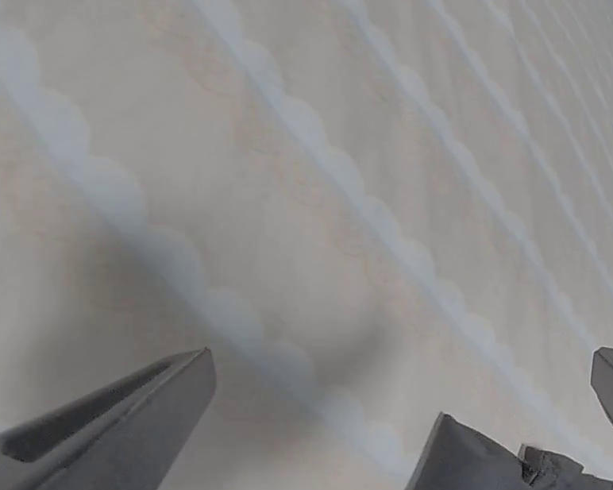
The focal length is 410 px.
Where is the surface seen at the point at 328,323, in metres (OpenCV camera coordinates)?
(0.008, 0.031, 0.167)

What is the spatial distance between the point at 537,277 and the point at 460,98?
0.433ft

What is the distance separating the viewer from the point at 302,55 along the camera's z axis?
173 millimetres

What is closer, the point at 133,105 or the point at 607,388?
the point at 607,388

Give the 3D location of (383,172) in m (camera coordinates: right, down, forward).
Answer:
(0.036, -0.034, 0.190)

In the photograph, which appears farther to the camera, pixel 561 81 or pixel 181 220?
pixel 561 81

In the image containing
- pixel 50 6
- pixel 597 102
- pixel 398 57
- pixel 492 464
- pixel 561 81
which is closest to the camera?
pixel 50 6

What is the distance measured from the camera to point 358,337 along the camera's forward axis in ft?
0.568

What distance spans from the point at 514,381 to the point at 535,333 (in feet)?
0.128

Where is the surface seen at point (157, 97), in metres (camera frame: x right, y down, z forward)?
(-0.055, -0.050, 0.140)

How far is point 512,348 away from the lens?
22.7cm

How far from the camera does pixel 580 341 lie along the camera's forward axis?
273 mm

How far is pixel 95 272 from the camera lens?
126 mm

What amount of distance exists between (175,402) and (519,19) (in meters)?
0.380

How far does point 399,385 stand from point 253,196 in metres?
0.103

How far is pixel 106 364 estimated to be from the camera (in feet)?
0.409

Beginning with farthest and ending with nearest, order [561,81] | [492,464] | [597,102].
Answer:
[597,102]
[561,81]
[492,464]

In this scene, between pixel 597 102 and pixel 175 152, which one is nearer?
pixel 175 152

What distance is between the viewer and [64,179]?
0.123 m

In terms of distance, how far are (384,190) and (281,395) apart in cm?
10.0

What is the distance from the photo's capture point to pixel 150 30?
13.9cm

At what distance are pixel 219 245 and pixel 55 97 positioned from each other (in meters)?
0.073

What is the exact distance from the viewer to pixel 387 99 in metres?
0.198
